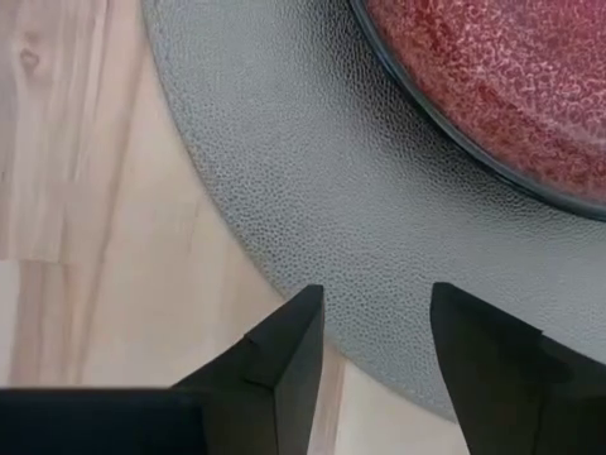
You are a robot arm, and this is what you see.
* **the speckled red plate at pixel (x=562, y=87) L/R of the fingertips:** right
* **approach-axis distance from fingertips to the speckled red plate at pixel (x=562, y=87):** 0.047 metres
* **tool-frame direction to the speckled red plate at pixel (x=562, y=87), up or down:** up
